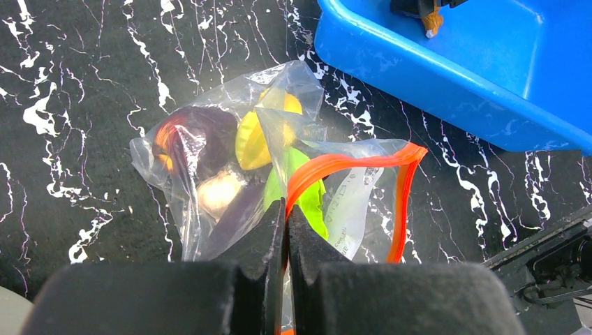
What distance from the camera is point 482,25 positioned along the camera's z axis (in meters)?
0.453

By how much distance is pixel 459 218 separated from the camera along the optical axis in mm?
406

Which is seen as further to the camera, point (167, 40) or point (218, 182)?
point (167, 40)

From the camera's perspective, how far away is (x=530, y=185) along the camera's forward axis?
0.439m

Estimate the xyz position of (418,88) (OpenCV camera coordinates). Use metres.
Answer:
(0.150, -0.096, 0.351)

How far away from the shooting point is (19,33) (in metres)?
0.315

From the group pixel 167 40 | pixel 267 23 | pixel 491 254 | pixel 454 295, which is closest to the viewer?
pixel 454 295

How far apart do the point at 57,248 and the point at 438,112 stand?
0.464 metres

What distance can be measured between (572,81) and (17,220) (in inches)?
26.90

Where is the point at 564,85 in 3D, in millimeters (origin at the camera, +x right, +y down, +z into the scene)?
(379, -117, 412)

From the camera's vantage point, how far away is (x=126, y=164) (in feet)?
1.058

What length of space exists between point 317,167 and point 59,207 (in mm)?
299

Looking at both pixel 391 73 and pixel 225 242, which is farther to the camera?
pixel 391 73

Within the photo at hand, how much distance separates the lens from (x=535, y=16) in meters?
0.480

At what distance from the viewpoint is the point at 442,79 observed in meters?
0.314

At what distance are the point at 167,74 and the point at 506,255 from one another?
1.651 feet

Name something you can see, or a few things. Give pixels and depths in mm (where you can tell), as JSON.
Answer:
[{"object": "blue bin", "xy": [419, 77], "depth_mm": 326}, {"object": "dark purple eggplant", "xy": [202, 132], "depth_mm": 333}, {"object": "clear zip-top bag", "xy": [209, 160]}]

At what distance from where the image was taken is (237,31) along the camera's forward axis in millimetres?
368
